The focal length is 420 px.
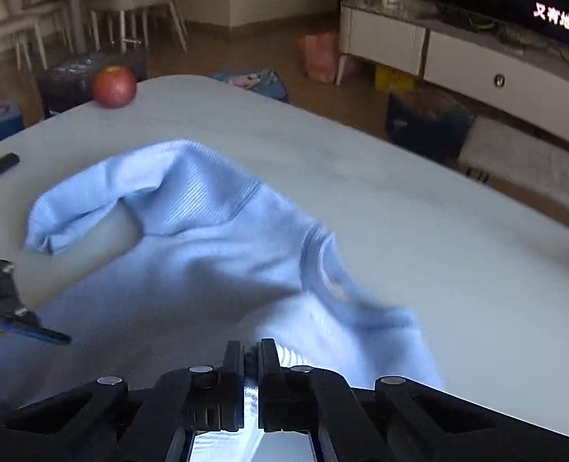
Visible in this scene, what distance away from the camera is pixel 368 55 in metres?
1.79

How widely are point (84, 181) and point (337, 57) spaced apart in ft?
5.79

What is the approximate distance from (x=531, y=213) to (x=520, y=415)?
1.058 ft

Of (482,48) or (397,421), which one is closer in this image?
(397,421)

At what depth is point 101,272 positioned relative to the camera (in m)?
0.38

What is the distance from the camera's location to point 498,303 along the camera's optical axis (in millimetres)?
388

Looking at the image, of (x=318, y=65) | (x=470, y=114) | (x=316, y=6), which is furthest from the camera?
(x=316, y=6)

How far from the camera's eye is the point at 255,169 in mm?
555

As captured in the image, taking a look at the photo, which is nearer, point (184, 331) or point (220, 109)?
point (184, 331)

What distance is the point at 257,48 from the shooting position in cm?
243.3

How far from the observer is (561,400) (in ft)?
0.97

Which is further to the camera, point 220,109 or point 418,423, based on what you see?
point 220,109

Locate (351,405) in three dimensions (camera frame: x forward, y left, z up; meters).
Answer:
(0.078, -0.014, -0.035)

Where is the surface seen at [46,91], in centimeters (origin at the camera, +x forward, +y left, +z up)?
(97.9, 64.3, 39.3)

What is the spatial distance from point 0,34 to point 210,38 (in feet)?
4.54

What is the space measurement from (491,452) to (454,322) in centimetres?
33.8

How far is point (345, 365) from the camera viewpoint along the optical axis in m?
0.30

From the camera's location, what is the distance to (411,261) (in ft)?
1.41

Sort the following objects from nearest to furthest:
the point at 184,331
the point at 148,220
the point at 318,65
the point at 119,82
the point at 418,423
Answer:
the point at 418,423 < the point at 184,331 < the point at 148,220 < the point at 119,82 < the point at 318,65

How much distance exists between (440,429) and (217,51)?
263.8 centimetres

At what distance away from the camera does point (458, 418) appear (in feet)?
0.24

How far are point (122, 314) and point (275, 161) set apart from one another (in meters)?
0.31

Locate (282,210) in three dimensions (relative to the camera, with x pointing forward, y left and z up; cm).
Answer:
(44.1, 0.2, 2.1)
